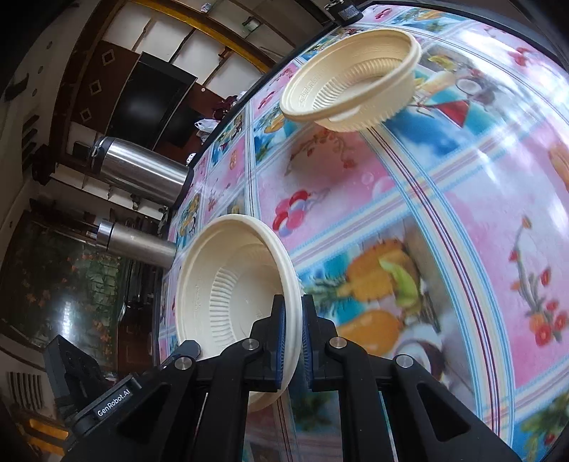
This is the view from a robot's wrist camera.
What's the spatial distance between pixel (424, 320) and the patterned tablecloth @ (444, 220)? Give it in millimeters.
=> Around 56mm.
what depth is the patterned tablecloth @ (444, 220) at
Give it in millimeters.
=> That's 100mm.
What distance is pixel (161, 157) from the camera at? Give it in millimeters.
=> 464mm or so.
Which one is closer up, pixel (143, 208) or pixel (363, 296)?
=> I'd say pixel (363, 296).
